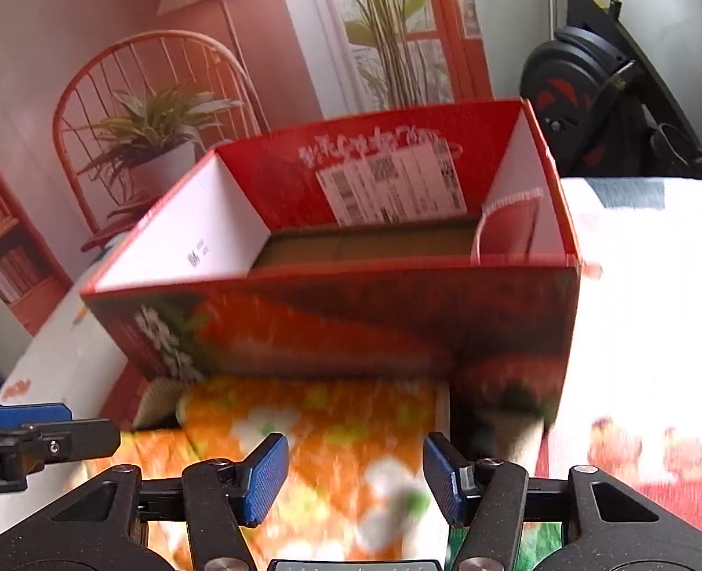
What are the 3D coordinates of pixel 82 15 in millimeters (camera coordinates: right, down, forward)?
(-494, -526, 579)

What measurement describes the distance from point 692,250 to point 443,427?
0.328m

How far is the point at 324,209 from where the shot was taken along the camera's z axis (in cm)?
44.8

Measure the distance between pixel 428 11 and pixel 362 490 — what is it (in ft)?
2.965

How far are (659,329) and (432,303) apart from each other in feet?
0.705

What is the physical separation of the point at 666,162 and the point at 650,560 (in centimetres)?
74.4

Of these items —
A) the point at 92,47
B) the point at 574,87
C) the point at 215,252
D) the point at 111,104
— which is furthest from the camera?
the point at 574,87

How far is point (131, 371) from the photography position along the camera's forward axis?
39.8 cm

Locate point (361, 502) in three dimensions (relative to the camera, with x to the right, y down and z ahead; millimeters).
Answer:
(4, 89, 164)

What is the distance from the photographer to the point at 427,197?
1.338 ft

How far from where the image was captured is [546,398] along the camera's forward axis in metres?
0.222

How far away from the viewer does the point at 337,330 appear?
0.222 metres

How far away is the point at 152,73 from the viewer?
69.9 centimetres

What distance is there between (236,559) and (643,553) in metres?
0.066

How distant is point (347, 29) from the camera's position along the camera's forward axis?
756mm

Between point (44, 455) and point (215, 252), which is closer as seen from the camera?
point (44, 455)

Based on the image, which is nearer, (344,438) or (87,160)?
(344,438)

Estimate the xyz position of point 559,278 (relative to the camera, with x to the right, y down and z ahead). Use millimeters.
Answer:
(87, -5, 167)

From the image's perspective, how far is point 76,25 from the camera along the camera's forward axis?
0.584 meters

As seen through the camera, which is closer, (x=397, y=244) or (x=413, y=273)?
(x=413, y=273)

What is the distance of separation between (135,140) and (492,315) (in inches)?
32.08

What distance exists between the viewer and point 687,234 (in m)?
0.340

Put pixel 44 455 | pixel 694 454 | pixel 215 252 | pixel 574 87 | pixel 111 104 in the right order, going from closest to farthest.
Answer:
pixel 44 455 < pixel 694 454 < pixel 215 252 < pixel 111 104 < pixel 574 87
